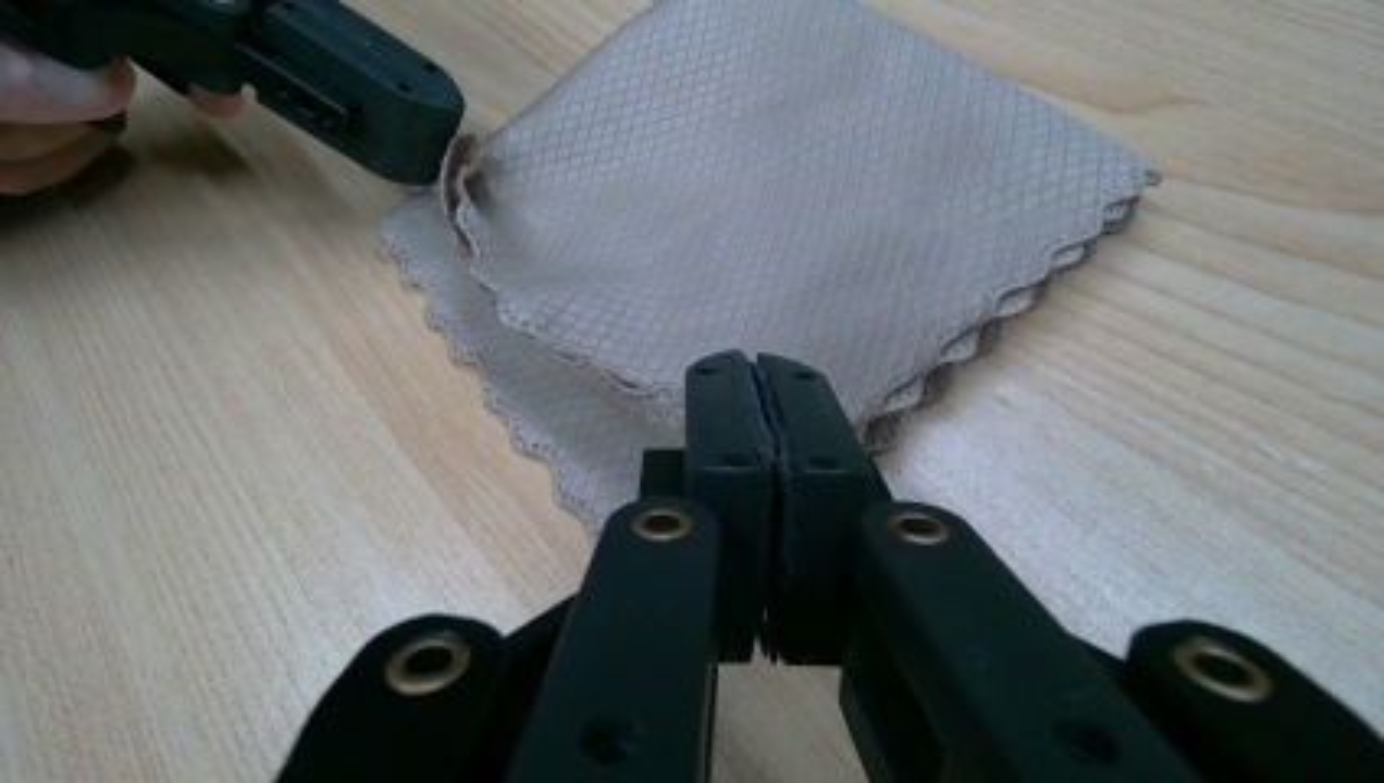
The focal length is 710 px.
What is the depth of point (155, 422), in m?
0.157
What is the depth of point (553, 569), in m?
0.124
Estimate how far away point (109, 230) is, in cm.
19.8
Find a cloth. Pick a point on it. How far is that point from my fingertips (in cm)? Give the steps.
Where the fingertips would meet: pixel (746, 432), depth ≈ 11.2 cm
Cloth: pixel (781, 187), depth ≈ 15.0 cm
Forward = object depth - fingertip depth = 15.0 - 11.2 = 3.8 cm
Right of the fingertips ≈ 1.0 cm
Down from the fingertips ≈ -5.0 cm
Straight-line distance = sqrt(forward^2 + right^2 + down^2) = sqrt(3.8^2 + 1.0^2 + (-5.0)^2) = 6.4 cm
